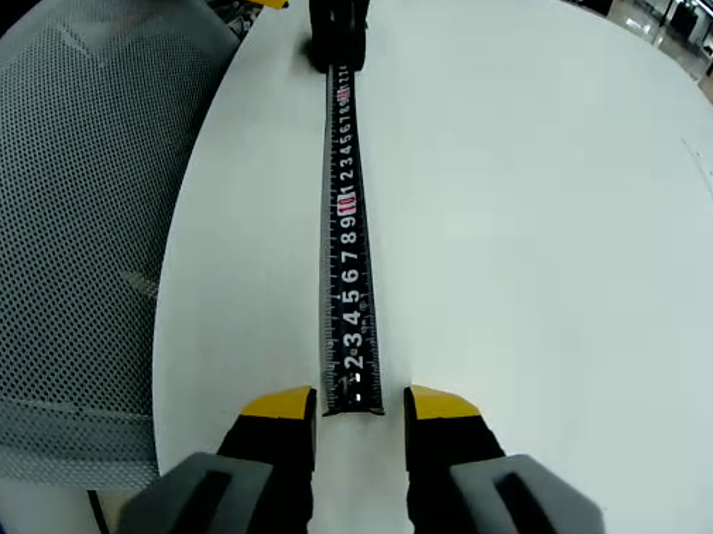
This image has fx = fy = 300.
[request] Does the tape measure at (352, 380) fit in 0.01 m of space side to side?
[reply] no
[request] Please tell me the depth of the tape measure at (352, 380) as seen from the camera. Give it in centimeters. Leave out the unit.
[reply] 12.0
